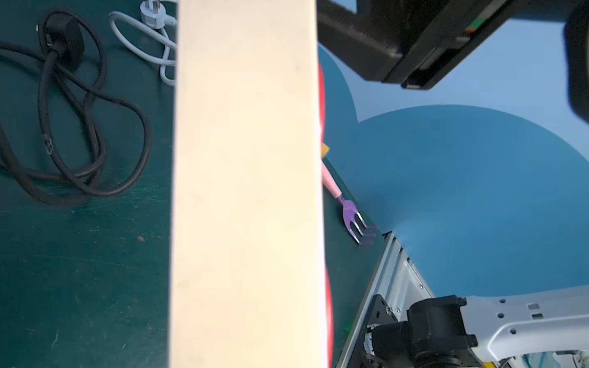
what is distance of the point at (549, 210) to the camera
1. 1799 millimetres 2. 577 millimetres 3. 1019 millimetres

2

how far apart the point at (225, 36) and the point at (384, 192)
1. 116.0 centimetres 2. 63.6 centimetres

2

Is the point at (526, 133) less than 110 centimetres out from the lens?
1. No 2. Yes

2

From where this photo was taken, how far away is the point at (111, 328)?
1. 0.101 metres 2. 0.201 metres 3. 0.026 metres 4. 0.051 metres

2

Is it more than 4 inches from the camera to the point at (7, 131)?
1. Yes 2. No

1

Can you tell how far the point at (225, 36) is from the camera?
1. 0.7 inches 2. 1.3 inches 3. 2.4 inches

3

